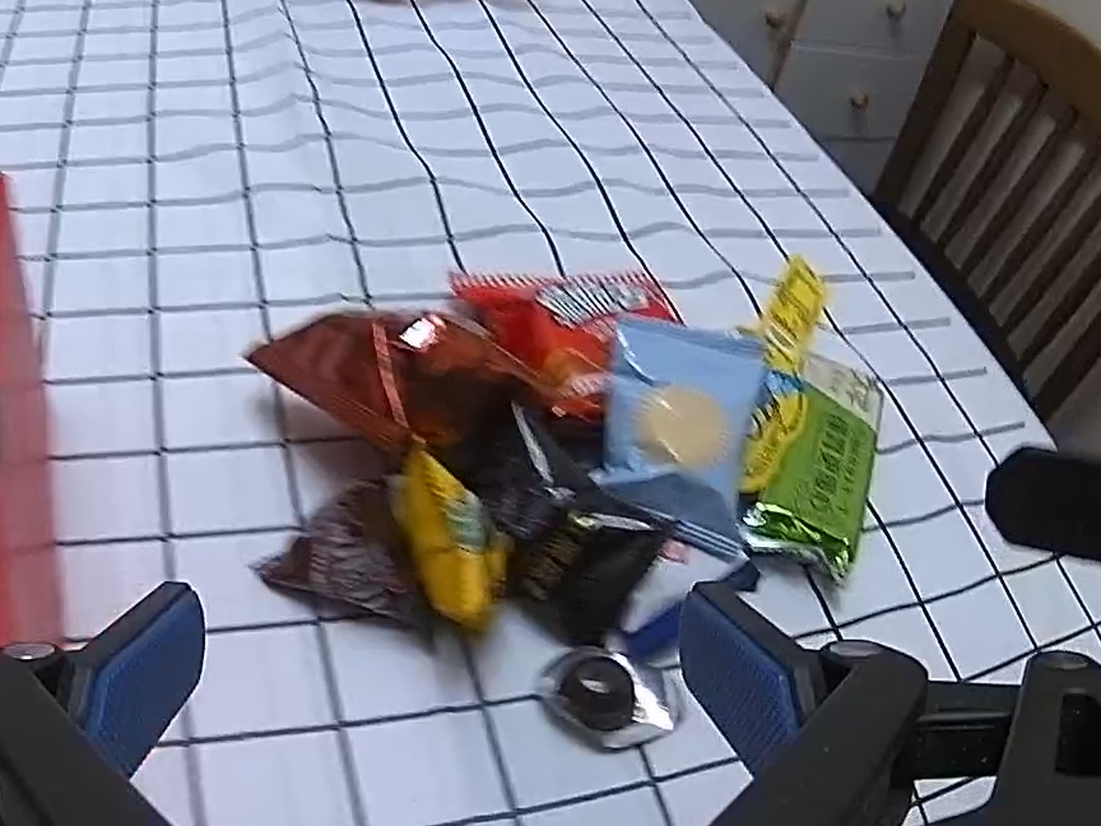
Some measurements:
Please tell me the depth of the small yellow packet at pixel 456,553 as seen from the camera. I need it in millimeters.
277 millimetres
How wide is the small yellow packet at pixel 456,553 from the gripper's point of view, in millimeters?
27 millimetres
How long would the small yellow packet at pixel 456,553 be if I held it up to a ruler, in millimeters?
51 millimetres
How far apart are the small yellow packet at pixel 456,553 and the green packet at pixel 811,507 in real space, point to point, in millimeters?
154 millimetres
